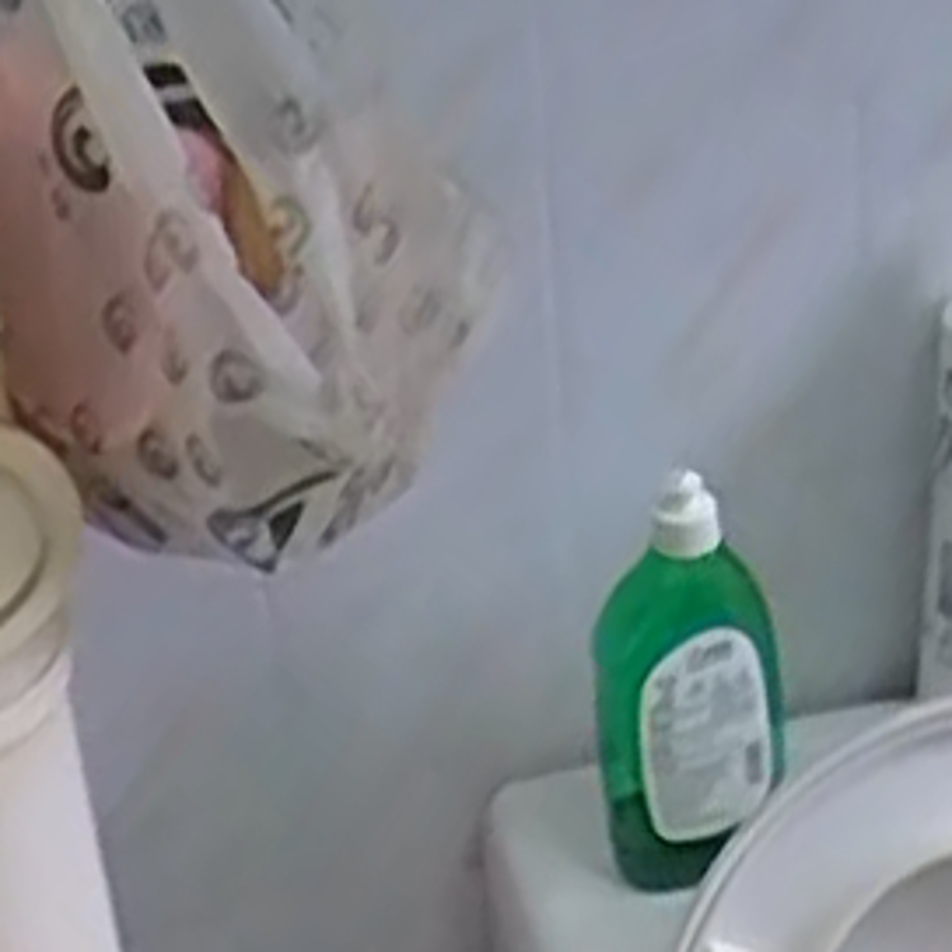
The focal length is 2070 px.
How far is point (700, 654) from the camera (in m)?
0.930
